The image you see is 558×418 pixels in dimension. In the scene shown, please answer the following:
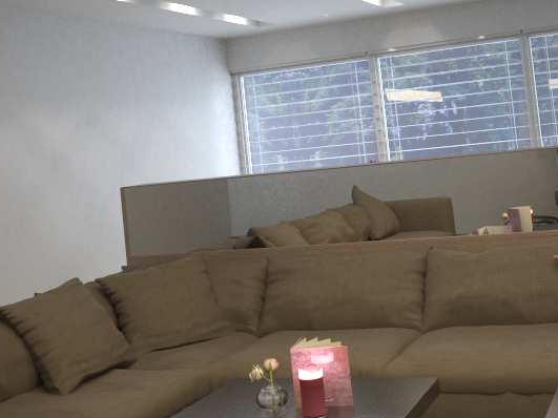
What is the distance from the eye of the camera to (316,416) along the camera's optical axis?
2.46 m

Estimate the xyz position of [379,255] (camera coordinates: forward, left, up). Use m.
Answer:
(3.70, -0.40, -0.18)

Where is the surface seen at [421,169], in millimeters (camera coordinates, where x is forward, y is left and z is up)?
(3809, -587, 162)

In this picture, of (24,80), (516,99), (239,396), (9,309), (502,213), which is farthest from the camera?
(516,99)

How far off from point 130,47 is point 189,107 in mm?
1253

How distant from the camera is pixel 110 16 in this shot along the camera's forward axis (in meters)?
8.59

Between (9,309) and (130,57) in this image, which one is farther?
(130,57)

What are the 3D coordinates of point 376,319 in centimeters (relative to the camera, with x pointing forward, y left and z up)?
(357, -37, -41)

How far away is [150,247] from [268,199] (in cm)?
64

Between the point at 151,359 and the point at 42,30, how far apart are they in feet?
17.0

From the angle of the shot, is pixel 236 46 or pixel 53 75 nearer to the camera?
pixel 53 75

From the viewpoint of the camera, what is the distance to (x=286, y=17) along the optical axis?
32.1 feet

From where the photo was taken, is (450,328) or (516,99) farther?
(516,99)

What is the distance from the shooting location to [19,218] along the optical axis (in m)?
7.63

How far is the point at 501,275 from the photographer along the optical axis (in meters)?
3.38

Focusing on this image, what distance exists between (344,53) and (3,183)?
4.60 meters

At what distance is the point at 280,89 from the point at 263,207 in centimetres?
722

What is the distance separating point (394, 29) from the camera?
1037cm

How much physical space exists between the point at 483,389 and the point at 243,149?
339 inches

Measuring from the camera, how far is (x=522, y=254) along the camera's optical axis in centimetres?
340

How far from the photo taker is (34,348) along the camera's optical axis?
3.19m

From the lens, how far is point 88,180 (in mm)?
8518

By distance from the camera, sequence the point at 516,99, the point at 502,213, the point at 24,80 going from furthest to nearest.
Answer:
the point at 516,99 → the point at 24,80 → the point at 502,213
